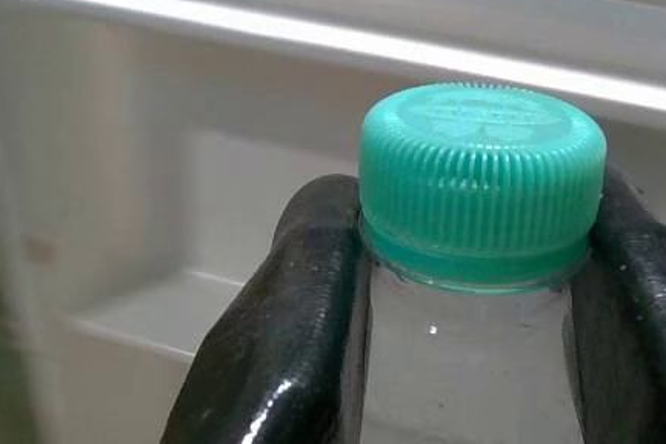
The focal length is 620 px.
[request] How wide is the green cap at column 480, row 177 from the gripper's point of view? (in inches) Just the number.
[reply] 1.2
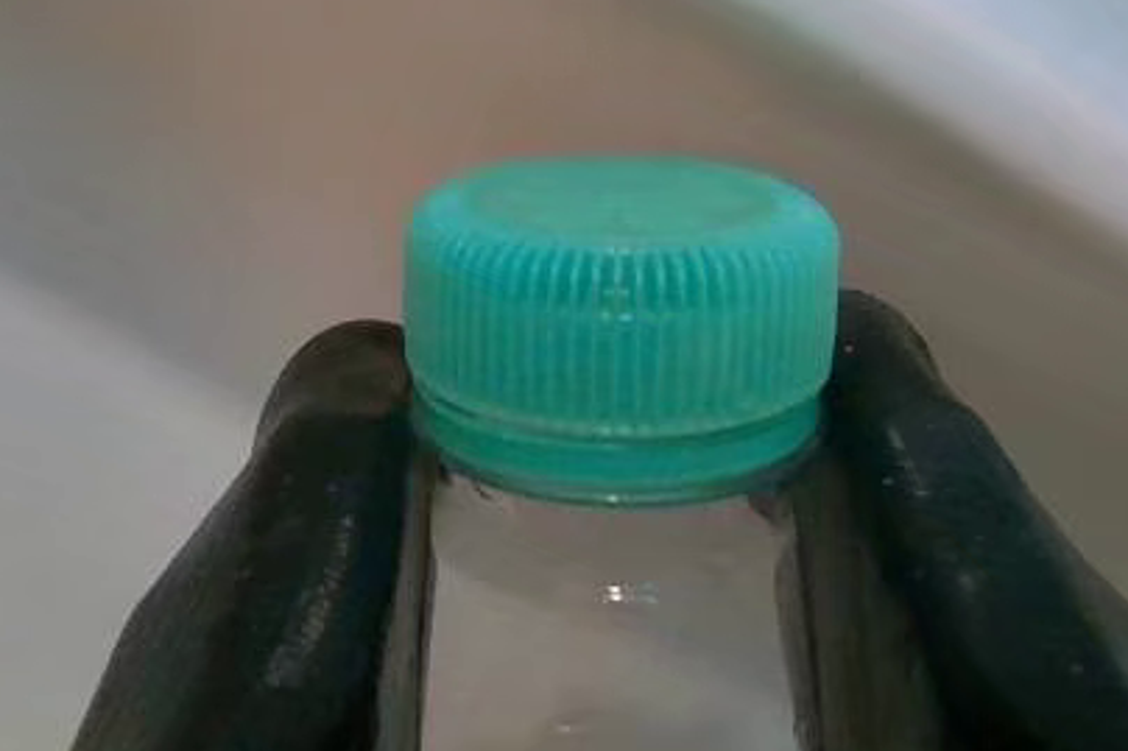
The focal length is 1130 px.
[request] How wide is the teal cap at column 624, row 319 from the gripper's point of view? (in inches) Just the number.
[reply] 1.1
